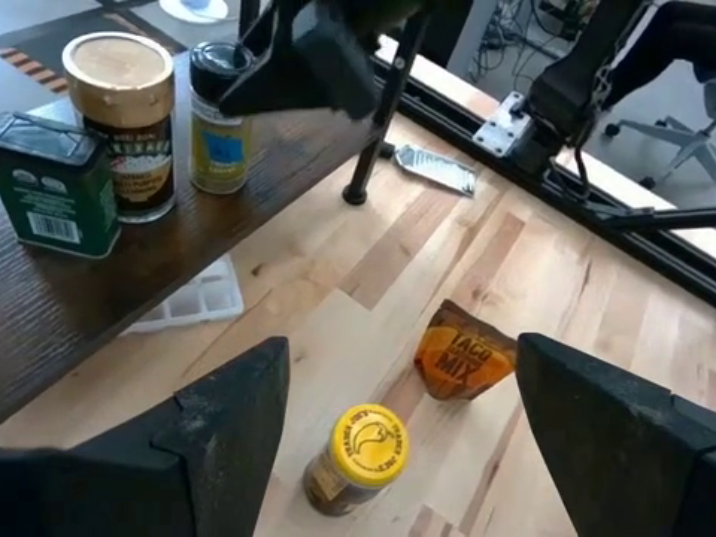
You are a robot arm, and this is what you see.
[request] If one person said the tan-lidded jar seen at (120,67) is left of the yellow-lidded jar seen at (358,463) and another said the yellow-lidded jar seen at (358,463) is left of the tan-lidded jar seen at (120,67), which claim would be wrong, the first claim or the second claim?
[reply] The second claim
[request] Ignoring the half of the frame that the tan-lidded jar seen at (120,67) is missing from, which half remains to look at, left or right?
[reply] Left
